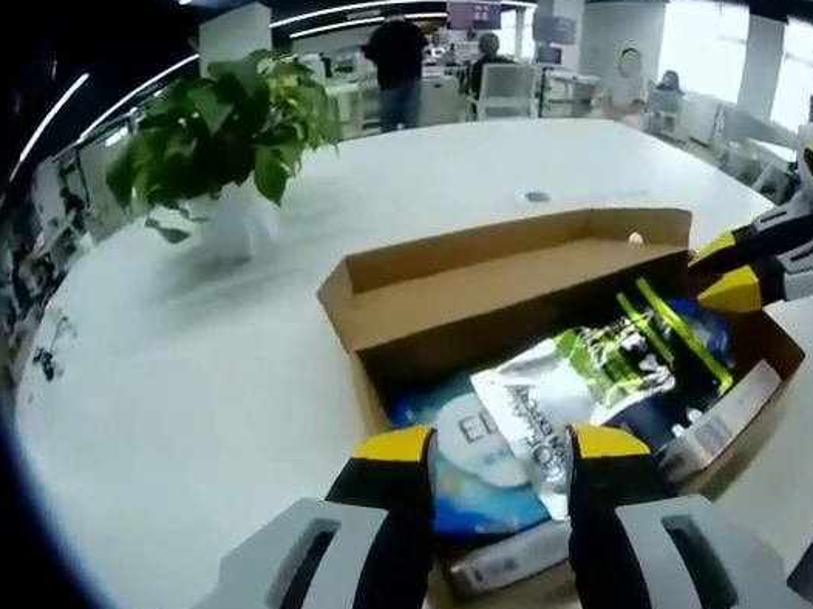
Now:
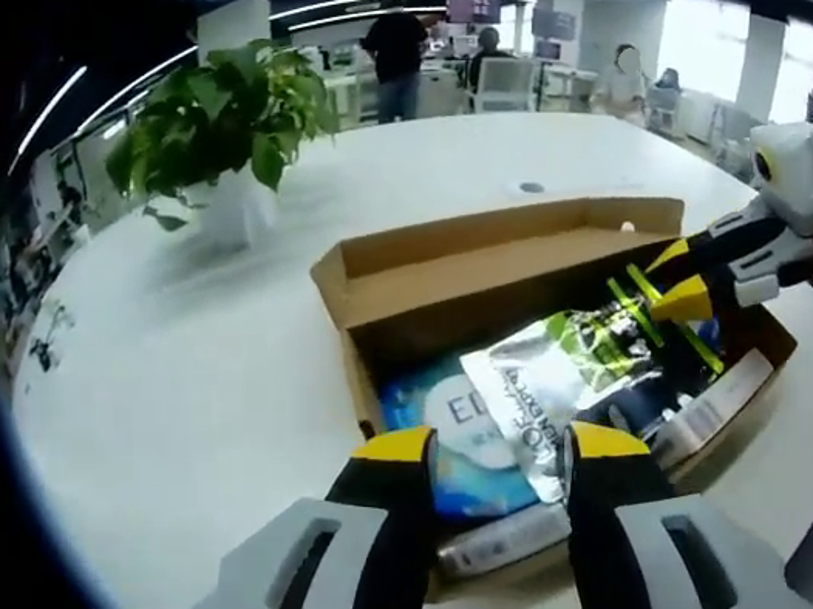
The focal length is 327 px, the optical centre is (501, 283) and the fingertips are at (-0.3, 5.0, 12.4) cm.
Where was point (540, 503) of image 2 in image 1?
[551, 520]
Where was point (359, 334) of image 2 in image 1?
[367, 356]
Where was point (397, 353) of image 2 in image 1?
[407, 372]
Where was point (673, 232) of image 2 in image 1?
[682, 244]
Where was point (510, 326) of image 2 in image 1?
[520, 344]
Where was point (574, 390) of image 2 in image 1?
[584, 407]
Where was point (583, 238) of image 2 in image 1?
[590, 250]
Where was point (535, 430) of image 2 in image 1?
[546, 448]
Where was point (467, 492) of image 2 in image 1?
[479, 511]
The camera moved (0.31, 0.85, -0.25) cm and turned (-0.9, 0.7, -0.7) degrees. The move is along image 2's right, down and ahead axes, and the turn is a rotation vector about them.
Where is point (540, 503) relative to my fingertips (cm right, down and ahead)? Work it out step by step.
Same point in image 1: (551, 520)
Lens distortion: too large to triangulate
Depth by eye ≈ 16.0 cm
Right of the camera ≈ 2.3 cm
Down from the camera ≈ 12.9 cm
Offset = (right, down, depth) − fingertips = (2.3, 12.9, 16.0) − (-0.3, 5.0, 12.4) = (2.6, 7.9, 3.6) cm
Between the fingers? no
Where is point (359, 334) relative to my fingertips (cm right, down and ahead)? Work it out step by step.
Same point in image 1: (367, 356)
Lens distortion: too large to triangulate
Depth by eye ≈ 18.0 cm
Right of the camera ≈ -8.5 cm
Down from the camera ≈ 3.0 cm
Offset = (right, down, depth) − fingertips = (-8.5, 3.0, 18.0) − (-0.3, 5.0, 12.4) = (-8.2, -2.0, 5.6) cm
Between the fingers? no
